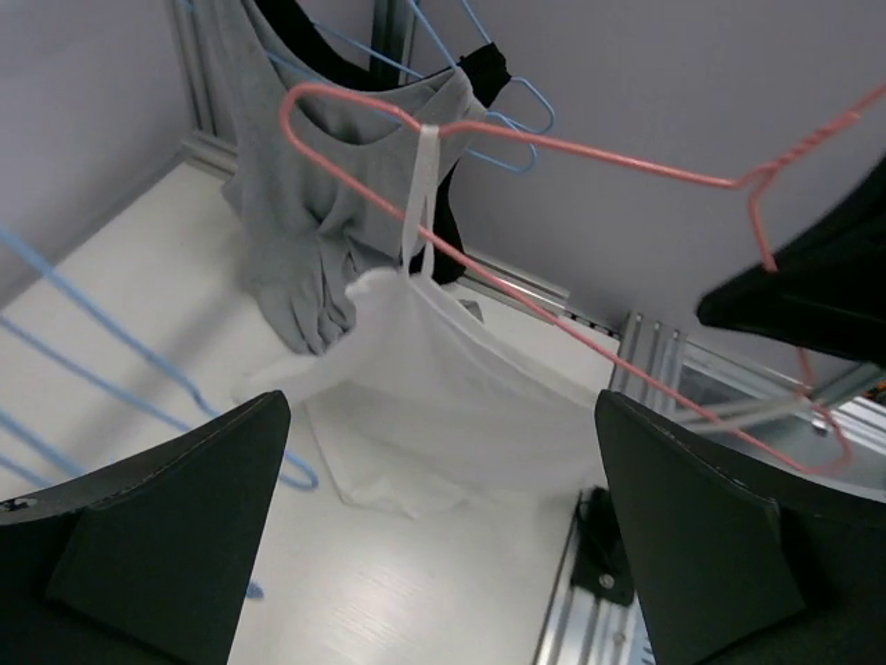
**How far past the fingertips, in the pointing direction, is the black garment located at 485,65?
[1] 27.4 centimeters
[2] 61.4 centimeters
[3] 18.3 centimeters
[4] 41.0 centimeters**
4

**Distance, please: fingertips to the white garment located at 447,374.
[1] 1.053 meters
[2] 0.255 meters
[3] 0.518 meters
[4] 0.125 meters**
2

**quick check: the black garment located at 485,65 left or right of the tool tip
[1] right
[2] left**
1

